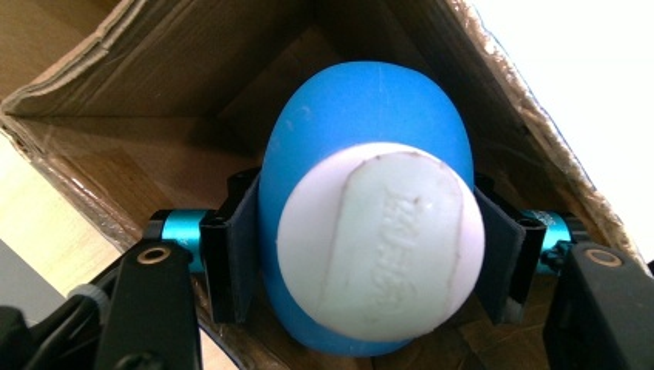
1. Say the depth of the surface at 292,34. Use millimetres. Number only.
210
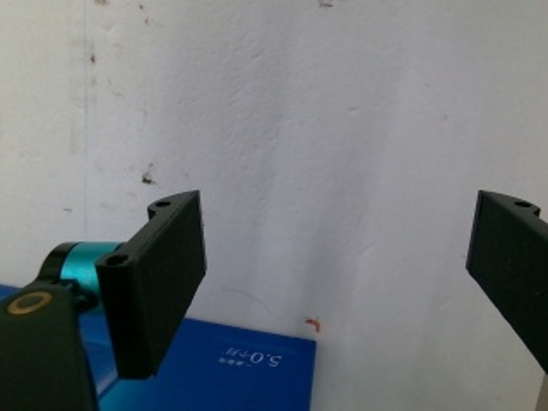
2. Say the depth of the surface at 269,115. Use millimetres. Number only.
214
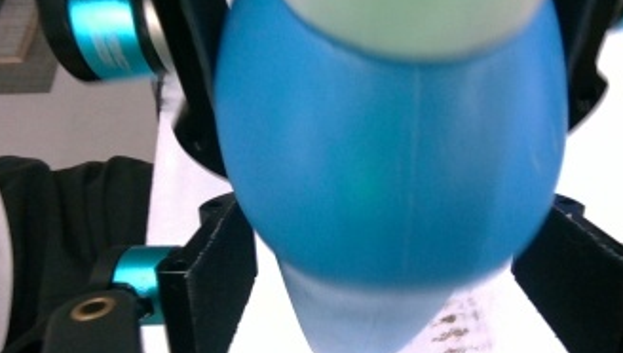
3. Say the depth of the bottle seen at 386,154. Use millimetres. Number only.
49
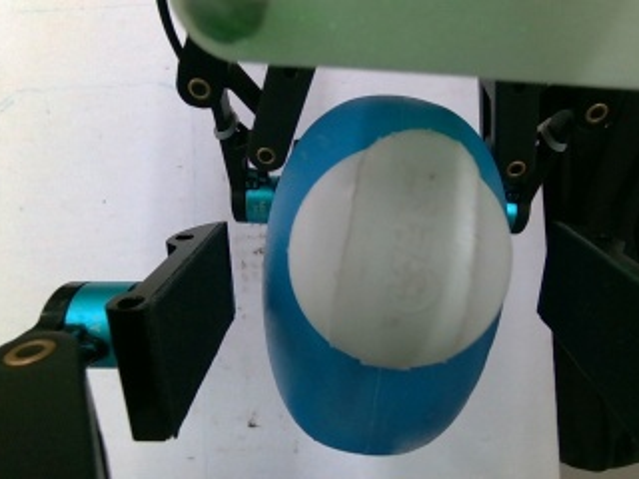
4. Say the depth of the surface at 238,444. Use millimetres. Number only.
368
